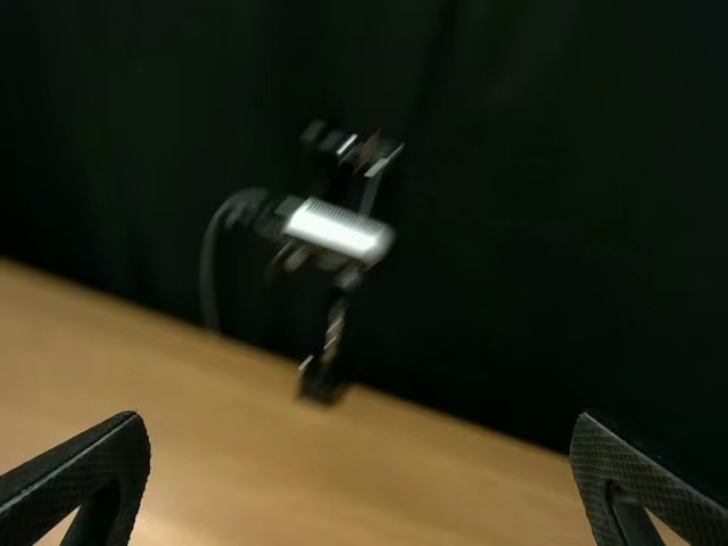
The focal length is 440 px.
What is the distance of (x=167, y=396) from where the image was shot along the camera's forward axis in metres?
0.528

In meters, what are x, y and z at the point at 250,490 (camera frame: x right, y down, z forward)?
(-0.109, 0.223, 0.453)

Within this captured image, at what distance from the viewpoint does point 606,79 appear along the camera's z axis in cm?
44.2

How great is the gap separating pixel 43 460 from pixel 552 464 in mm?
597

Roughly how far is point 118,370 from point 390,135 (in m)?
0.442

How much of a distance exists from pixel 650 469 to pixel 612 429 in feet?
0.038

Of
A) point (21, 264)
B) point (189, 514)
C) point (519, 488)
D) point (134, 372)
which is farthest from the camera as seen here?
point (21, 264)

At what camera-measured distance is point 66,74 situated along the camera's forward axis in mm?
572

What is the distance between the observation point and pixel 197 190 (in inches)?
24.14

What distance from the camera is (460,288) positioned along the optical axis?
1.981ft

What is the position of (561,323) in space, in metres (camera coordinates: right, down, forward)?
(0.275, 0.066, 0.592)

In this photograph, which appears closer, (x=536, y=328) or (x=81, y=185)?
(x=536, y=328)

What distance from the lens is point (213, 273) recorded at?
67.9 centimetres

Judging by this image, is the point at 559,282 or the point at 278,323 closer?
the point at 559,282

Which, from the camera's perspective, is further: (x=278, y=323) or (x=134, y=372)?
(x=278, y=323)

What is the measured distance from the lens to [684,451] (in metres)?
0.644

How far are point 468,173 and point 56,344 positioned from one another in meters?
0.560

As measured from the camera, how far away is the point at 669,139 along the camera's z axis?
17.89 inches

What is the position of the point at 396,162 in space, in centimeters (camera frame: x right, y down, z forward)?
(4.9, -13.8, 54.0)

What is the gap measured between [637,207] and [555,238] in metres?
0.092

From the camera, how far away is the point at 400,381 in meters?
0.714

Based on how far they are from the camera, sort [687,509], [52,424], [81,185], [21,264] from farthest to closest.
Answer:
[21,264] > [81,185] > [52,424] > [687,509]

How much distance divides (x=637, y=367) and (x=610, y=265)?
16.8 centimetres
